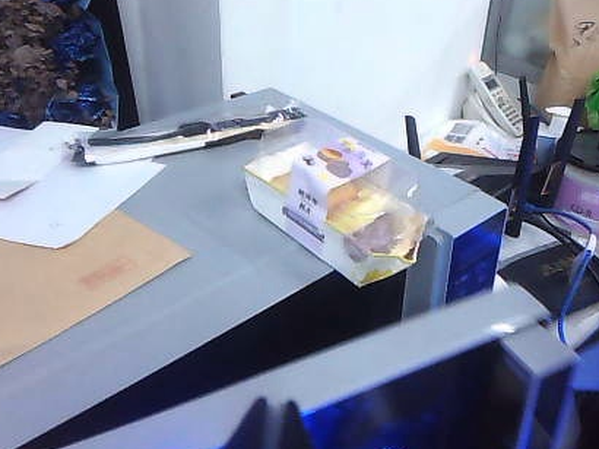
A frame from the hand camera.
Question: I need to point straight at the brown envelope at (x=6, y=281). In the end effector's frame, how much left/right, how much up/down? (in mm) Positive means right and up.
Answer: (-209, -208)

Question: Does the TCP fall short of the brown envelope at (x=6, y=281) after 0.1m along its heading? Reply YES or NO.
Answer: YES.

